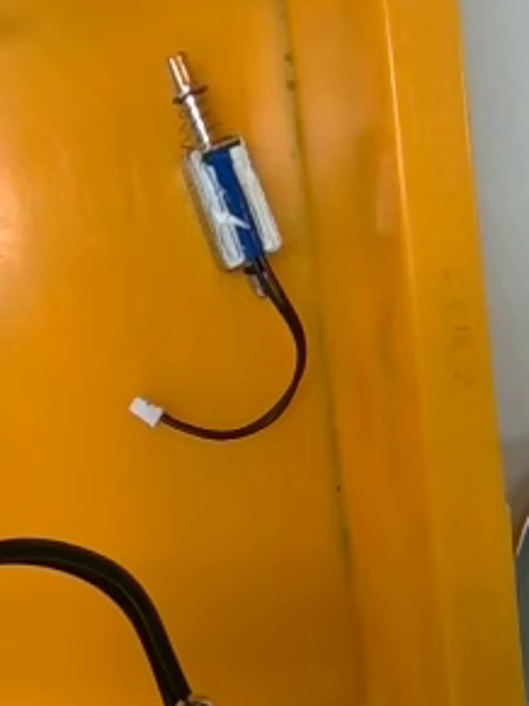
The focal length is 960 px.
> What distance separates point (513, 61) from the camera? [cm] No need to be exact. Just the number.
26
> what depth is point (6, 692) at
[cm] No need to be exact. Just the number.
25
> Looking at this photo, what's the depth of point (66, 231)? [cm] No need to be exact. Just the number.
24
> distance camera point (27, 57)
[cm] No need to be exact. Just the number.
24
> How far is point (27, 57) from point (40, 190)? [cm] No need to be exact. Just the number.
3
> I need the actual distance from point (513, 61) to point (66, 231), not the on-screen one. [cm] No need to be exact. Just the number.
12
